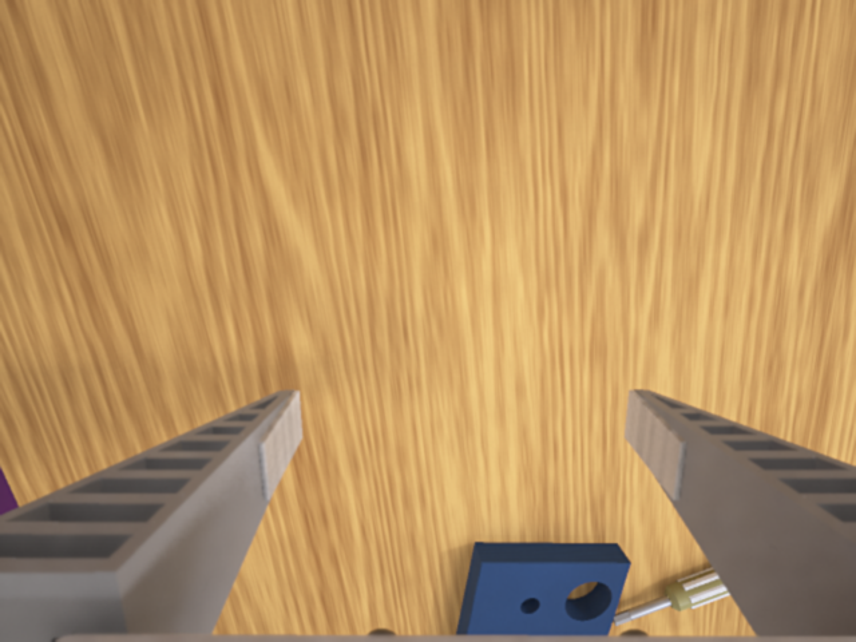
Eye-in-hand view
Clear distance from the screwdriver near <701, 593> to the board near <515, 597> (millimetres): 5 mm
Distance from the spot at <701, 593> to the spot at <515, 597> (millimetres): 114 mm
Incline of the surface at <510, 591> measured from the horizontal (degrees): 0 deg
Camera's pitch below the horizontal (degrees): 70 deg
